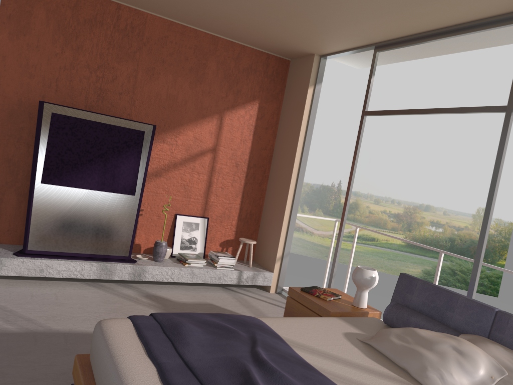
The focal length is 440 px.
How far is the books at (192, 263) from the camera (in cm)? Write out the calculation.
Edges: (176, 259), (205, 264)
Physical size ≈ 36.6 cm
Apparent size = √((205 − 176)² + (264 − 259)²) = 29 px
Distance = focal length × physical size / apparent size = 440 × 36.6 / 29 = 555.3 cm
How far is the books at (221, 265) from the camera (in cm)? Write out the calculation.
Edges: (207, 260), (233, 268)
Physical size ≈ 35.3 cm
Apparent size = √((233 − 207)² + (268 − 260)²) = 27 px
Distance = focal length × physical size / apparent size = 440 × 35.3 / 27 = 575.3 cm
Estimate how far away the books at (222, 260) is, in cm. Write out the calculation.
Edges: (210, 259), (235, 262)
Physical size ≈ 32.8 cm
Apparent size = √((235 − 210)² + (262 − 259)²) = 25 px
Distance = focal length × physical size / apparent size = 440 × 32.8 / 25 = 577.3 cm
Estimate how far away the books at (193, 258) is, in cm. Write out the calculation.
Edges: (178, 253), (205, 261)
Physical size ≈ 35.4 cm
Apparent size = √((205 − 178)² + (261 − 253)²) = 28 px
Distance = focal length × physical size / apparent size = 440 × 35.4 / 28 = 556.3 cm
